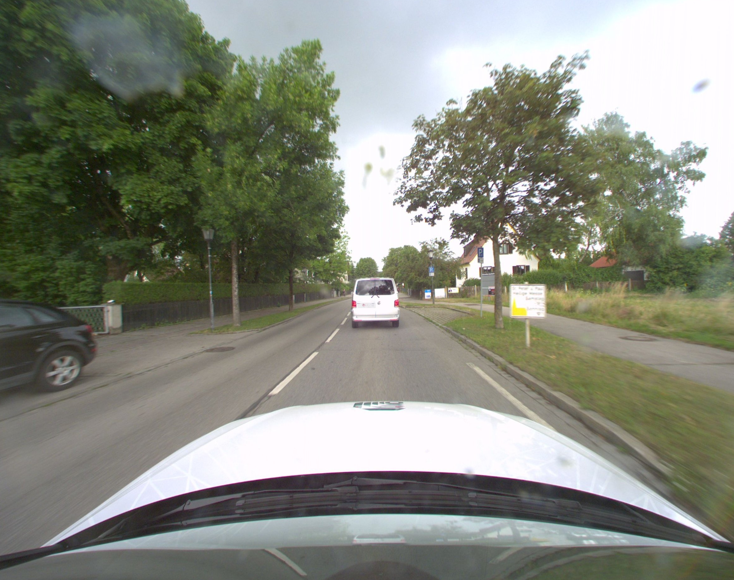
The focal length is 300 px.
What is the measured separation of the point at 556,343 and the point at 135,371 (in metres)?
9.48

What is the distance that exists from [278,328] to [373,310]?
4.73 m

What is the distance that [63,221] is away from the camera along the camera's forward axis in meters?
15.1

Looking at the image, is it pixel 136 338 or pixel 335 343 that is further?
pixel 136 338

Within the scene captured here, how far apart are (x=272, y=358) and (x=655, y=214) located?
32.6 m

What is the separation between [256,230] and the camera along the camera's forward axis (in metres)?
20.7

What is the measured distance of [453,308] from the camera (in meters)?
18.7

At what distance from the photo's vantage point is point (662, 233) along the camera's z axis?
79.5ft

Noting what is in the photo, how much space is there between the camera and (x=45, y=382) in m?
5.14

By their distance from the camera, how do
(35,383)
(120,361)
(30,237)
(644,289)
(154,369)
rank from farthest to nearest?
(644,289) > (30,237) > (120,361) > (154,369) > (35,383)

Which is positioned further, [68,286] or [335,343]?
[68,286]

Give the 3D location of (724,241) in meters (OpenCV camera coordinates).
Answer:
(30.19, -4.01, 24.94)

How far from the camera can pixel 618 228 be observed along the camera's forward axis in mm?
26146

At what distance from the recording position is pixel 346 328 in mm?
12156

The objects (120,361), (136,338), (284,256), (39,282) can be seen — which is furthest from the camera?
(284,256)

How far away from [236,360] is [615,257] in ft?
116

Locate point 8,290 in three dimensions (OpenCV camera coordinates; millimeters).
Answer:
(-14982, 3, 13140)

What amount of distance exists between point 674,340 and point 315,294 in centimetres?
3711

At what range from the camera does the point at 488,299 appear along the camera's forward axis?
25685 millimetres

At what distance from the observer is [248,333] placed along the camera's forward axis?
12007 mm

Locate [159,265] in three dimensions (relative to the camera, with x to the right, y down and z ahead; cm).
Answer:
(-1331, -156, 1994)

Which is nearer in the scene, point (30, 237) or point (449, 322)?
point (449, 322)

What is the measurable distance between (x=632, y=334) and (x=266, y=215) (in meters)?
11.8
